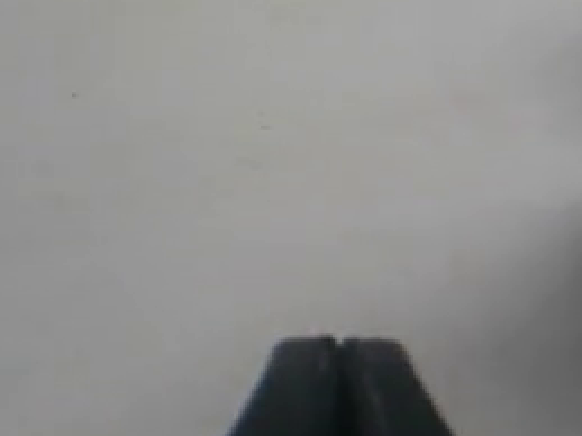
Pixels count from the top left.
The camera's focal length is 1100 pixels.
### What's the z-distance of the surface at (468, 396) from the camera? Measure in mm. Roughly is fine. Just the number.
396

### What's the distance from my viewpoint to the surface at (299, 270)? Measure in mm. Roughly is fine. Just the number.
412

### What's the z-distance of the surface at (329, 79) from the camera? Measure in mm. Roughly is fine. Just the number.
444

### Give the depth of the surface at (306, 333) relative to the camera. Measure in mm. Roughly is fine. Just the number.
403

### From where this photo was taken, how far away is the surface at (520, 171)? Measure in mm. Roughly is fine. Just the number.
431

